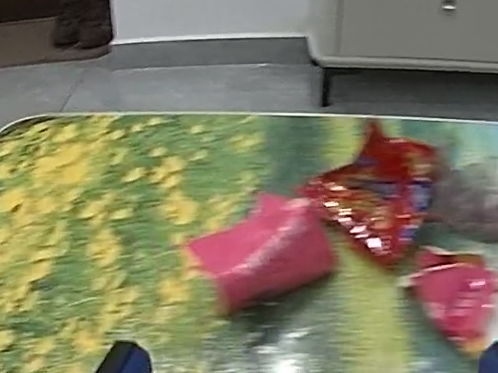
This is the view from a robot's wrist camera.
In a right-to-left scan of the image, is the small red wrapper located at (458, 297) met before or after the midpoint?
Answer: before
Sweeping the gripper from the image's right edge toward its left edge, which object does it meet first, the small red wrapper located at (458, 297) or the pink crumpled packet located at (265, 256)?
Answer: the small red wrapper
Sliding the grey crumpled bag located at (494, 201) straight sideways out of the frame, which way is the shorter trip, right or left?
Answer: right
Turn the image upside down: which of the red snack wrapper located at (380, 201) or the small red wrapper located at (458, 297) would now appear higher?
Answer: the small red wrapper
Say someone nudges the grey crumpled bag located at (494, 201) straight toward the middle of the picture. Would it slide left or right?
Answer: left
